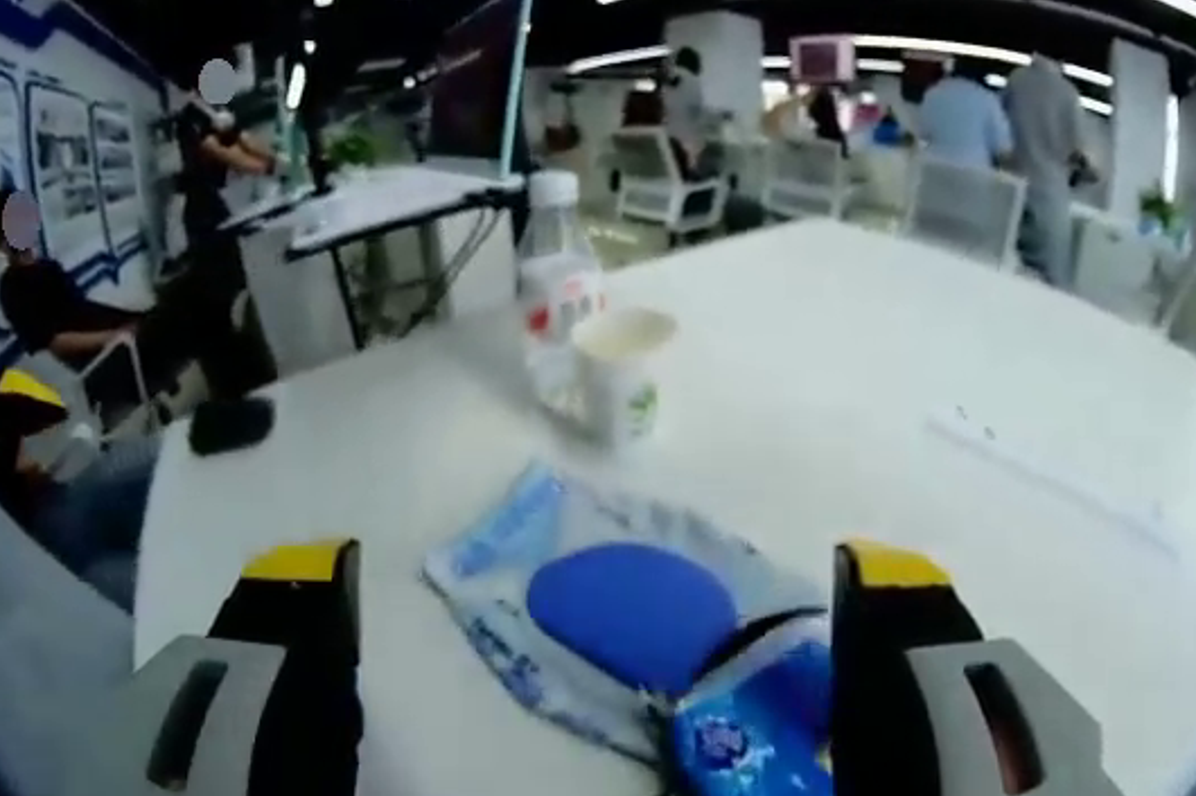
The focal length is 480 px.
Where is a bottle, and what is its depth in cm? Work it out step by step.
Pixel: (556, 319)
Opposite edges: (561, 172), (561, 395)
Size in pixels = 395 - 172 = 223 px
True size ≈ 16.5 cm
Depth = focal length · true size / size in pixels = 480 · 16.5 / 223 = 35.5 cm
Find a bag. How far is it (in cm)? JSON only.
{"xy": [499, 641], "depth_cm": 19.0}
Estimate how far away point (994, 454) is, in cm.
26.6
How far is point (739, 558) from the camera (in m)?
0.222
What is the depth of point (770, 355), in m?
0.434
